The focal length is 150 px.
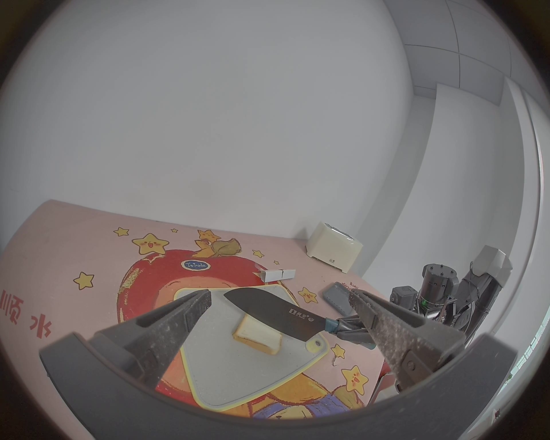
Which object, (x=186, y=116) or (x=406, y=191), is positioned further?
(x=406, y=191)

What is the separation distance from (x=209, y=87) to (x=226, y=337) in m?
0.534

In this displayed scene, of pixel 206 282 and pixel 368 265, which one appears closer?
pixel 206 282

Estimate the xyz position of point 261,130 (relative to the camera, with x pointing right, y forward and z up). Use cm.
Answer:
(-4.1, 42.4, 27.8)

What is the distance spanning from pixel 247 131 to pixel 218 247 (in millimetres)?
350

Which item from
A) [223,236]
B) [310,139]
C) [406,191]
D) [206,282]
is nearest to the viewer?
[206,282]

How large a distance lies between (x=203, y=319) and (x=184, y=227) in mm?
289

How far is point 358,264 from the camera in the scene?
126.6 centimetres

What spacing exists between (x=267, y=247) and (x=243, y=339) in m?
0.369

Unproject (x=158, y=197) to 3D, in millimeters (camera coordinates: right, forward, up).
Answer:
(-311, 336, 57)

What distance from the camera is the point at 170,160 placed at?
1.044ft

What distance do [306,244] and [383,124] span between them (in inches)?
41.52

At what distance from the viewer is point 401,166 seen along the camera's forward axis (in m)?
1.097

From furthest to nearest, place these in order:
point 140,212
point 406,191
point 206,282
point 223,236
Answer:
point 406,191 > point 223,236 > point 140,212 > point 206,282

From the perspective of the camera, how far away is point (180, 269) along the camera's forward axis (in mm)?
260

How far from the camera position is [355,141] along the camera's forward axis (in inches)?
28.26

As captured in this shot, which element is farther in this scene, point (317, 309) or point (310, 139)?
point (310, 139)

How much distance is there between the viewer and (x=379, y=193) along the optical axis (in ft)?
4.042

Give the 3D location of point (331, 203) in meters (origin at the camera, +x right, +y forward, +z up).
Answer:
(0.333, 0.825, 0.091)

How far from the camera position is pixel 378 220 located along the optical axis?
1.209m

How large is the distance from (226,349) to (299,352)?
4.91 inches

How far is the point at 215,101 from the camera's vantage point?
1.021ft

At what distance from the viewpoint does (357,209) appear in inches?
41.91
